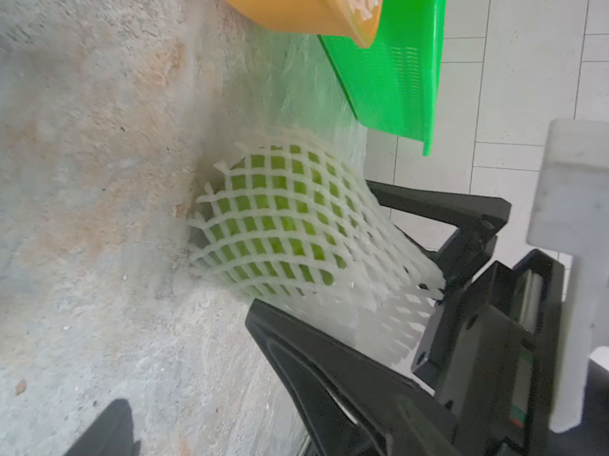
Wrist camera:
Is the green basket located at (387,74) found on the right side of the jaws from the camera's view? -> yes
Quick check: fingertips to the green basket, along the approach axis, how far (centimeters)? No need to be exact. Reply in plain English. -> I'd say 30 cm.
